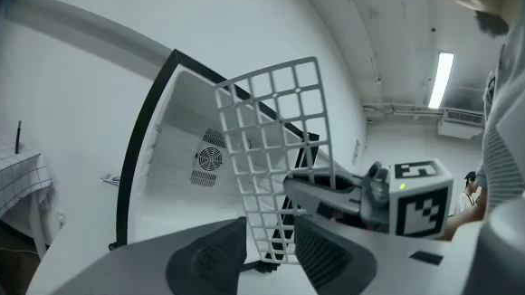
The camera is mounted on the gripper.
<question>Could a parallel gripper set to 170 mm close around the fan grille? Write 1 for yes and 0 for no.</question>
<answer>1</answer>
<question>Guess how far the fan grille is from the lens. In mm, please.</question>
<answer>445 mm.</answer>
